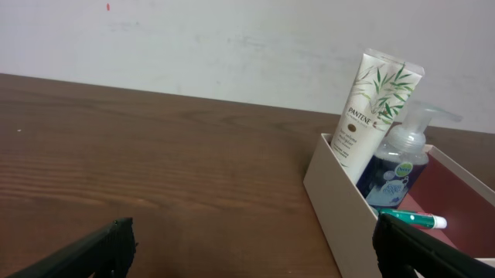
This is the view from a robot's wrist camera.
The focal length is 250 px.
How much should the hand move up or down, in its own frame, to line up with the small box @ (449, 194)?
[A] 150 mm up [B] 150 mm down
[B] 150 mm down
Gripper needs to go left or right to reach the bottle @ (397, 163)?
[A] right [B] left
[A] right
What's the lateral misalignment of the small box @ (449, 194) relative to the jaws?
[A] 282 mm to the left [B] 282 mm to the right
[B] 282 mm to the right
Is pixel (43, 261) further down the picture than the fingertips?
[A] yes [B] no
[A] yes
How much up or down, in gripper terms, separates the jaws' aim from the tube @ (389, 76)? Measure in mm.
16 mm up
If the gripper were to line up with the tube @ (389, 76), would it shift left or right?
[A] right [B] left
[A] right
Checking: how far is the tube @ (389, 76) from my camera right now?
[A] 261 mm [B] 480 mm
[A] 261 mm
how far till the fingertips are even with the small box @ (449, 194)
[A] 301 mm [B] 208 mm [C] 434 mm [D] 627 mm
[B] 208 mm
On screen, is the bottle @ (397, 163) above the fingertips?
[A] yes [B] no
[A] yes
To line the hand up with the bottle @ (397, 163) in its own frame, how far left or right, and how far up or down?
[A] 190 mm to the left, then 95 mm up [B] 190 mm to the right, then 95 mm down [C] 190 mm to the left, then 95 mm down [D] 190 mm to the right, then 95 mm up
[B] 190 mm to the right, then 95 mm down
